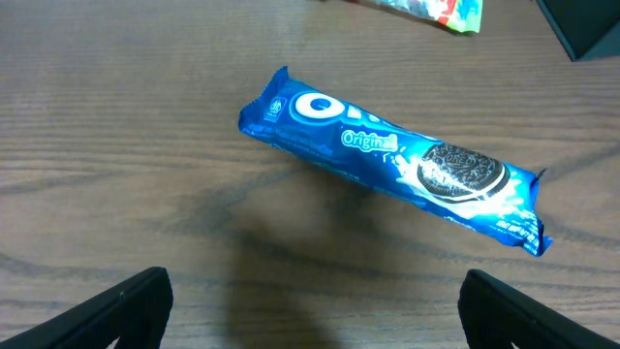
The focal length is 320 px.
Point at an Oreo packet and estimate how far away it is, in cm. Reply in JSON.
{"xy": [479, 192], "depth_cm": 16.6}
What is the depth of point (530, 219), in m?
0.162
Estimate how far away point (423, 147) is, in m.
0.174
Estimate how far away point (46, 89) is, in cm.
24.4
